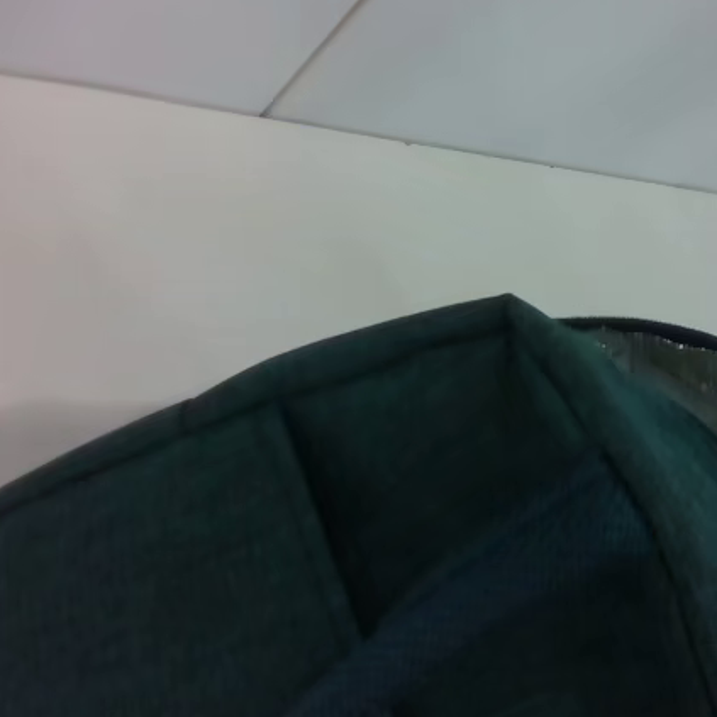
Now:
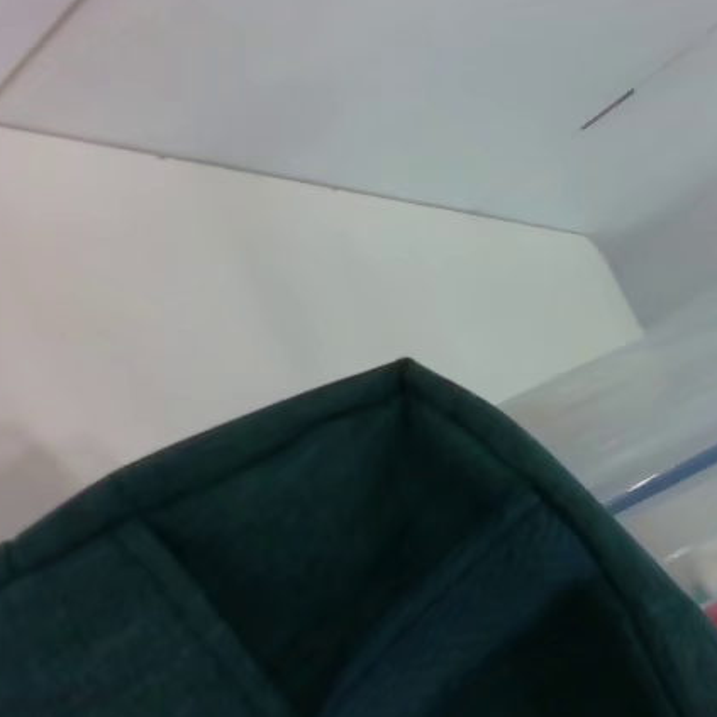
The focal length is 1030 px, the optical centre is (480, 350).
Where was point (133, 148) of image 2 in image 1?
[384, 135]
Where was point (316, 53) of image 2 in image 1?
[542, 45]
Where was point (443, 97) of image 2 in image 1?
[655, 78]
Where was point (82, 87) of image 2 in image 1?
[348, 85]
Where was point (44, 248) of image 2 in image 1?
[319, 222]
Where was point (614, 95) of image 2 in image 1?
out of view
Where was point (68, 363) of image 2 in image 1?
[339, 318]
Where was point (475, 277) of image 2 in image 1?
[681, 247]
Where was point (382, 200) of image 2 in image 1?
[594, 176]
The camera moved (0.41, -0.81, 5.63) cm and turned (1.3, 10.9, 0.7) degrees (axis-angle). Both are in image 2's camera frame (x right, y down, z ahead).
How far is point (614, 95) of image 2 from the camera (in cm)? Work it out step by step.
In image 1: out of view, so can't triangulate
Estimated depth ≈ 66.9 cm
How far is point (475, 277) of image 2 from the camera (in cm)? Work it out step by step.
In image 1: (681, 247)
Lens distortion: small
Corrected for the turn = (681, 247) rotated by (-1.3, -10.9, -0.7) degrees = (481, 271)
Parallax in x = 481 - 475 = 6 px, too small to triangulate
Estimated depth ≈ 71.5 cm
